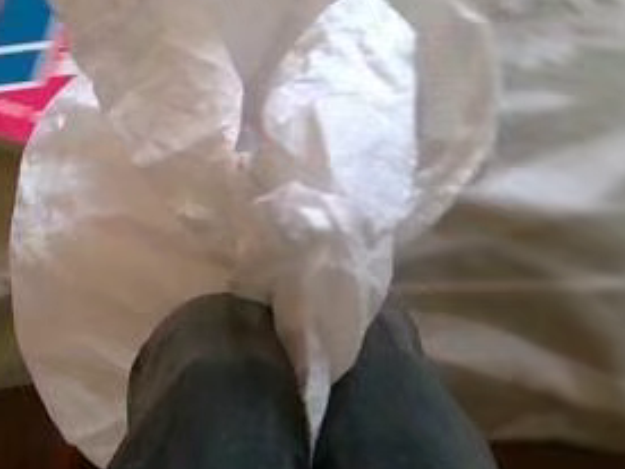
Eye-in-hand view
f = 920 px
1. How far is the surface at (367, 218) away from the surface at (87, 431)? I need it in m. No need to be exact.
0.06
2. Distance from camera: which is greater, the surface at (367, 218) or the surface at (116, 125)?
surface at (116, 125)
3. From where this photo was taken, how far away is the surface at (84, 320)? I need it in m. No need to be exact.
0.11
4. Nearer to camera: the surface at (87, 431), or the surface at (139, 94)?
surface at (139, 94)
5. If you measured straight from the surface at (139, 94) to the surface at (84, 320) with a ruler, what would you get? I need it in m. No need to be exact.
0.03
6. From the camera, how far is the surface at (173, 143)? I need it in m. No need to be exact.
0.09
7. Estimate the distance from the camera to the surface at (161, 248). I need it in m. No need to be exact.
0.10
